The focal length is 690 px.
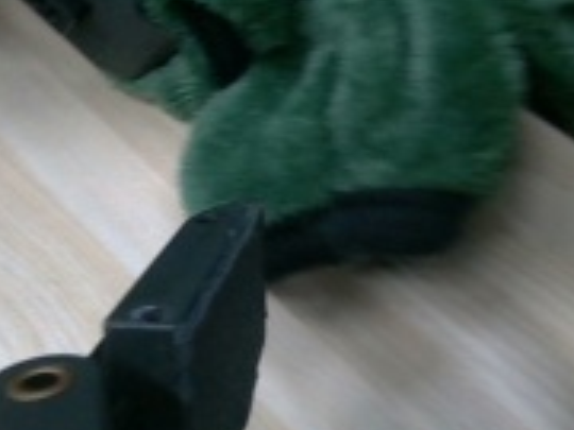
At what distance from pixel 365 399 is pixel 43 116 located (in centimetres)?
10.3

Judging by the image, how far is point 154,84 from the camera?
5.86 inches

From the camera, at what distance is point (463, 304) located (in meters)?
0.125

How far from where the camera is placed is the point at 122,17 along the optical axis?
13.8cm

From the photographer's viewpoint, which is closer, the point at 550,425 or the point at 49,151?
the point at 550,425

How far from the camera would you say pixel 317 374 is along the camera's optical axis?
125mm

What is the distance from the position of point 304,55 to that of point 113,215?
0.179 feet

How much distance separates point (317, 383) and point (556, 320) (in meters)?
0.044

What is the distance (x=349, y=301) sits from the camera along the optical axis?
0.428 ft

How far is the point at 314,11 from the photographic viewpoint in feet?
0.422

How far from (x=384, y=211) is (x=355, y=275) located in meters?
0.025

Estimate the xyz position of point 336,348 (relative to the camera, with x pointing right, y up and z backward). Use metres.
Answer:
(0.009, -0.024, -0.126)

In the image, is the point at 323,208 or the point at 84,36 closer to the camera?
the point at 323,208

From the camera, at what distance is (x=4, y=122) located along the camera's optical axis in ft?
0.567

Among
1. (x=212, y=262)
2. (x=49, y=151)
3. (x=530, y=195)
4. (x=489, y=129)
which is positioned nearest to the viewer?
(x=212, y=262)

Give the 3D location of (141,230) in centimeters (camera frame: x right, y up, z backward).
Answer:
(-2.9, -0.3, -14.9)

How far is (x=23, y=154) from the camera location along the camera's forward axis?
166 millimetres

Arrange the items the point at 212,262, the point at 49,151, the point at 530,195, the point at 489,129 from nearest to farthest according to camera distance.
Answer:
the point at 212,262
the point at 489,129
the point at 530,195
the point at 49,151

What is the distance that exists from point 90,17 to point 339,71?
0.056 m

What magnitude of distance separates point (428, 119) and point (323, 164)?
0.77 inches

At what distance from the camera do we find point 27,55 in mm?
184

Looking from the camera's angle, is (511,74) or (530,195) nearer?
(511,74)

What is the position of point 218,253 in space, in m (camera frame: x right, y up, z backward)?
(-0.007, -0.004, -0.080)
